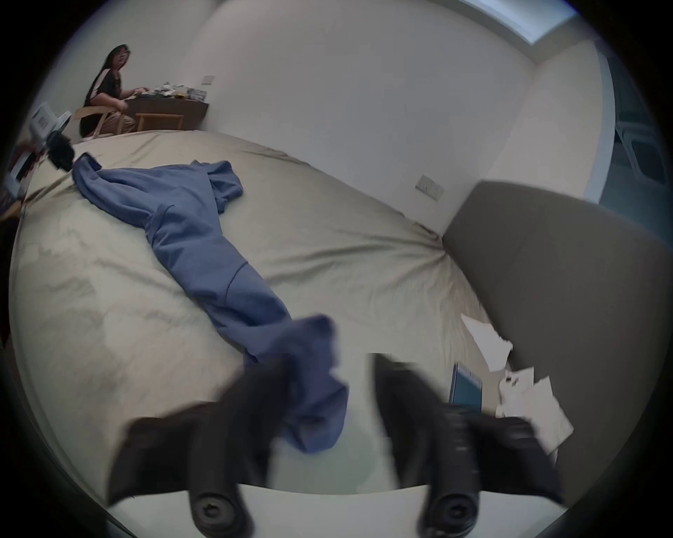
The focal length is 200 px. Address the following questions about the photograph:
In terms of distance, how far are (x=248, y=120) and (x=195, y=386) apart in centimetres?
172.8

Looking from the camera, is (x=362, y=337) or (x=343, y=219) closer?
(x=362, y=337)

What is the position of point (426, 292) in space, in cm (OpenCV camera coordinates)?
(20.9, 5.5, 43.3)

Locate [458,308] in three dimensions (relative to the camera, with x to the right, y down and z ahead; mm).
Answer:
(318, 101, 452)

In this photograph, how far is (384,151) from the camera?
1.088 metres

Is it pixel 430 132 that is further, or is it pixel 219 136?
pixel 219 136

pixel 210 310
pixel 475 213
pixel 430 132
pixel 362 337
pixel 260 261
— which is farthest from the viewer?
pixel 430 132

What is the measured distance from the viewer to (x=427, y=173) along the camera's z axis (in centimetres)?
107.9

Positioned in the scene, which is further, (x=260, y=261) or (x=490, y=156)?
(x=490, y=156)

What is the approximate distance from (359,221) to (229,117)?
1.553 metres

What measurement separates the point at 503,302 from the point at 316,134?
53.90 inches

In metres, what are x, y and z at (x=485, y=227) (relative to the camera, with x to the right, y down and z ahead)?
(0.662, -0.187, 0.711)

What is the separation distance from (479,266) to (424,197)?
67.1cm

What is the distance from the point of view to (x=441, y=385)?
0.222 m

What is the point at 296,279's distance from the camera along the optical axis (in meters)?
0.279

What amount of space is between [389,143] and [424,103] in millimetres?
375

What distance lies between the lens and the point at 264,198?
1.523ft

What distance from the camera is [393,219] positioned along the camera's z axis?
0.932 m

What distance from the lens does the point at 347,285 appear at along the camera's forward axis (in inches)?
12.64

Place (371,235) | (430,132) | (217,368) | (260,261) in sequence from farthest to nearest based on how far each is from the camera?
(430,132) → (371,235) → (260,261) → (217,368)

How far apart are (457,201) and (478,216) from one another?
0.344 m

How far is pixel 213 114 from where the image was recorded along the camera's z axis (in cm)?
117.2

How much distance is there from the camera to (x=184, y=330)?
145mm
